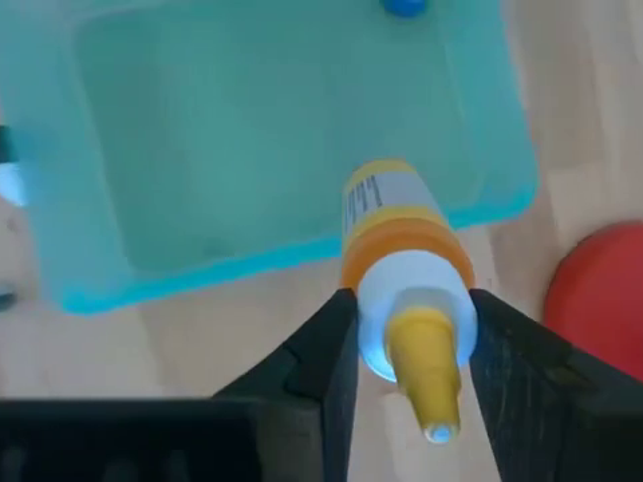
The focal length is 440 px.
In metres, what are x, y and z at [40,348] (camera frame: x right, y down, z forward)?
(-0.174, 0.067, 0.288)

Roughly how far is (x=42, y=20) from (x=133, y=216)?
0.127 m

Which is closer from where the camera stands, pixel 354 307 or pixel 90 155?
pixel 354 307

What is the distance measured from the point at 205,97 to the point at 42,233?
0.433ft

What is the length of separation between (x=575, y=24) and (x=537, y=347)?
29.6 centimetres

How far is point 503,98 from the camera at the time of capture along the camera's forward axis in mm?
280

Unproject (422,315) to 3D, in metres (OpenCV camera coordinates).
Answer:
(0.020, 0.015, 0.084)

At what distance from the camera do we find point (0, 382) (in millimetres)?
289

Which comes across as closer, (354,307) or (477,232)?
(354,307)

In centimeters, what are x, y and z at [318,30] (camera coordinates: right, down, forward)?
(-0.1, -13.5, 27.8)

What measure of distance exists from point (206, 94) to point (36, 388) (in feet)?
0.700

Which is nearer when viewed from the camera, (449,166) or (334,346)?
(334,346)

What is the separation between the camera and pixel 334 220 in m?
0.285

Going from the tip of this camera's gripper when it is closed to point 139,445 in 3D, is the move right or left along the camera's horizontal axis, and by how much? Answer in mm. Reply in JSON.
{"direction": "left", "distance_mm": 36}

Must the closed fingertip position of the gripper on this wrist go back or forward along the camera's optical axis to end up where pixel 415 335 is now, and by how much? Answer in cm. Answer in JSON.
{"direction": "back", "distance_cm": 2.6}

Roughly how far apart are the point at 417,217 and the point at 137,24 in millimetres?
253

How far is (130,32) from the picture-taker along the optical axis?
0.279 m

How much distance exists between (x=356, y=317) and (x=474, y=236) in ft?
0.717

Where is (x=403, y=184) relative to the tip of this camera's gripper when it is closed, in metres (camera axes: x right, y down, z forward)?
(0.005, -0.036, 0.029)

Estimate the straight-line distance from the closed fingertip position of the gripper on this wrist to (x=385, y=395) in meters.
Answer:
0.199

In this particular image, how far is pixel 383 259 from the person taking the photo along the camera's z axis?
0.097 metres

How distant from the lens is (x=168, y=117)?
28.2 cm

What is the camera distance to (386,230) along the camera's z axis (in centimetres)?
10.6

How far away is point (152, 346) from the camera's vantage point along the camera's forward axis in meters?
0.288

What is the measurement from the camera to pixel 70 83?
28.1 centimetres
